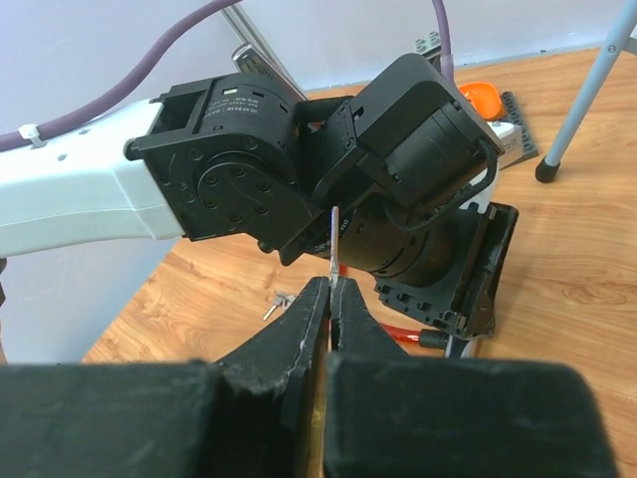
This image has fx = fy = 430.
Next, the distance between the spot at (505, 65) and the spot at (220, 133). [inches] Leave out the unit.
21.5
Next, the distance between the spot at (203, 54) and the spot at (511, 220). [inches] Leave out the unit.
30.4
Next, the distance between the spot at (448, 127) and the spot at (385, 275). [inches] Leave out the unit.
4.2
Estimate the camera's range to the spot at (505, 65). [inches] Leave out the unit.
23.1
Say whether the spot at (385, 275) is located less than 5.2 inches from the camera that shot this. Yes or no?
no
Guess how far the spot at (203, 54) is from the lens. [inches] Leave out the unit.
34.3
